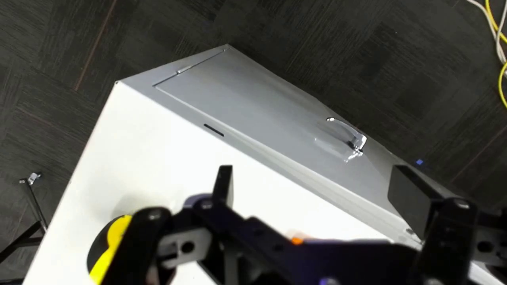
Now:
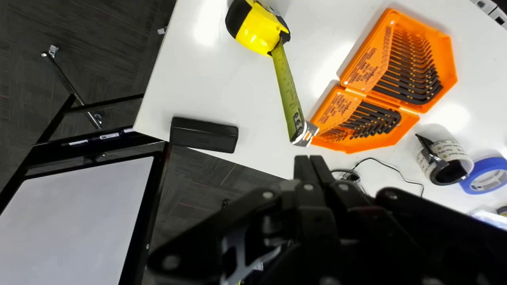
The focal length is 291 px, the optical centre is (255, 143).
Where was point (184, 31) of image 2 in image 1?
[61, 242]
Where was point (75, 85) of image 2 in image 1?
[45, 211]
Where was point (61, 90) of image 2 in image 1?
[30, 215]
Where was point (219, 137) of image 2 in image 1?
out of view
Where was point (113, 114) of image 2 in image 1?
hidden
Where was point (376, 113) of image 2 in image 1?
out of view
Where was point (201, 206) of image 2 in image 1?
out of view
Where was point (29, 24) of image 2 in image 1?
[20, 152]
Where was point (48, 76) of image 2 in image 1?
[23, 200]
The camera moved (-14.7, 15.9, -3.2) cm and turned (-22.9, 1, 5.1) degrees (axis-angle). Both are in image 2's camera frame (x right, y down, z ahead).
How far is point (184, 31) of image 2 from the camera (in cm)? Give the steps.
Match in image 1: (61, 242)
Lens distortion: small
Corrected for the turn = (61, 242) rotated by (22.9, -1, -5.1) degrees = (70, 139)
Disparity in x = 70 - 184 = -114 px
Pixels from centre = 70 - 255 = -185 px
Depth = (focal length * move right - pixels from centre * move ahead) / disparity = (291 * (-14.7) - (-185) * (-3.2)) / (-114) = (-4277.7 - 592) / (-114) = -4869.7 / (-114) = 42.7 cm
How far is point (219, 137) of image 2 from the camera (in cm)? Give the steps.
Match in image 1: out of view, so can't triangulate
Depth ≈ 53.8 cm
